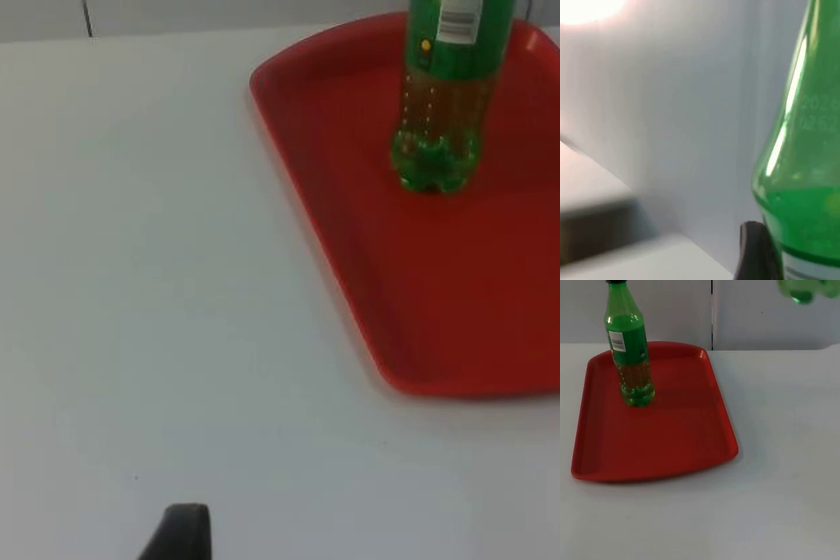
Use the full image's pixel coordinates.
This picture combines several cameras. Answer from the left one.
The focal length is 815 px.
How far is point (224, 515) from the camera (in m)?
0.429
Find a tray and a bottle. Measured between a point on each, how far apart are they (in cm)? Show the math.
Tray: at (545, 306), depth: about 51.4 cm
Bottle: at (441, 99), depth: about 52.8 cm
Gap in the image plane: about 14.7 cm
Depth gap = 52.8 - 51.4 = 1.4 cm
Distance = sqrt(gap in the image plane^2 + depth gap^2) = sqrt(14.7^2 + 1.4^2) = 14.8 cm
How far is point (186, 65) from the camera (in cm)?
70.6
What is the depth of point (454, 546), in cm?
41.4
